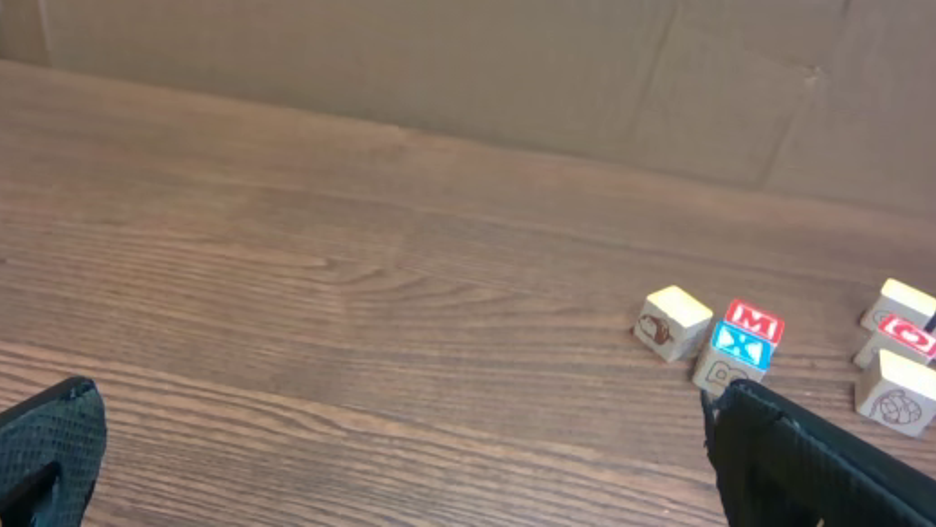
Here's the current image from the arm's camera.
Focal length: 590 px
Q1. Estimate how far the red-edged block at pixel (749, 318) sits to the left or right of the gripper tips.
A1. Seen from the wrist camera, the red-edged block at pixel (749, 318) is offset from the fingertips by 0.213 m to the right.

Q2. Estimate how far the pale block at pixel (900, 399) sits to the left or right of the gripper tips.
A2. Seen from the wrist camera, the pale block at pixel (900, 399) is offset from the fingertips by 0.280 m to the right.

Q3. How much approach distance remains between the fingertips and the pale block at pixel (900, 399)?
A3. To be level with the pale block at pixel (900, 399), the gripper must still advance 0.173 m.

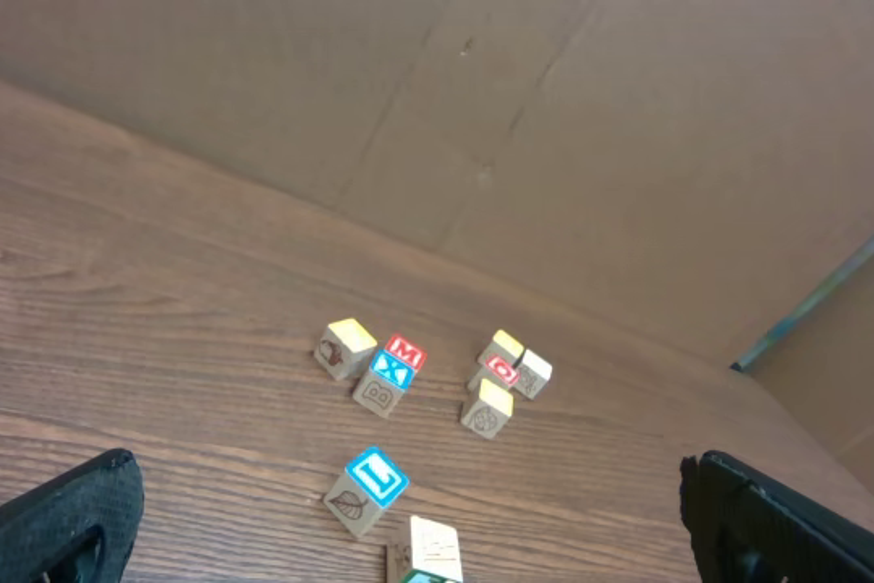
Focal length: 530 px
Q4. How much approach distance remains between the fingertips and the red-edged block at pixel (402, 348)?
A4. To be level with the red-edged block at pixel (402, 348), the gripper must still advance 0.273 m.

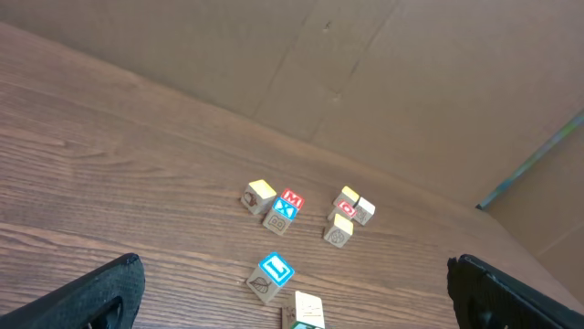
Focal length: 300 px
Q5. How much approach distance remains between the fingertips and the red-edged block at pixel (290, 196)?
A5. To be level with the red-edged block at pixel (290, 196), the gripper must still advance 0.273 m.

